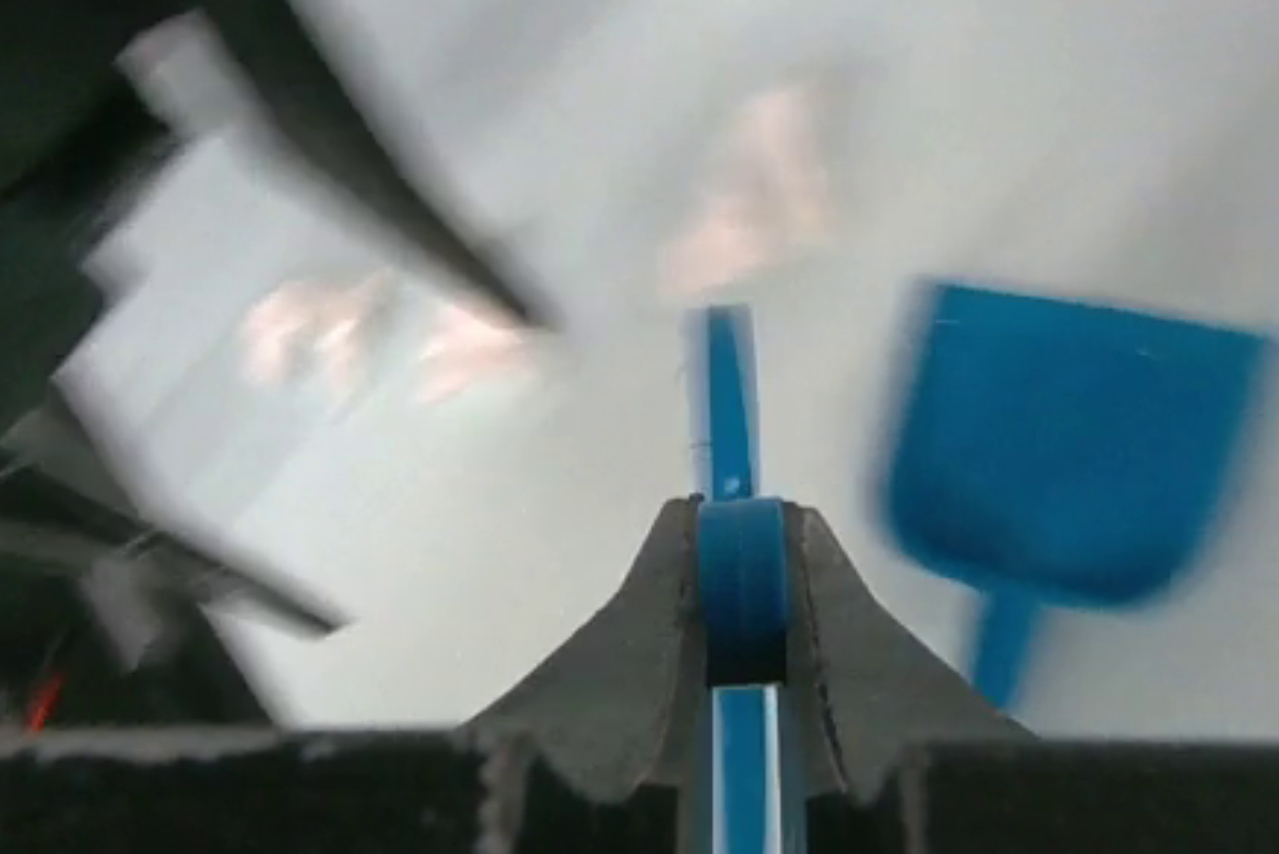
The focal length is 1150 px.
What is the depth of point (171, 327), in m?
0.61
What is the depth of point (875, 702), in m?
0.08
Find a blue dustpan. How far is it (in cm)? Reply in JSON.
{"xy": [1072, 432], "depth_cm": 40.7}
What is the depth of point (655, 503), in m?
0.46
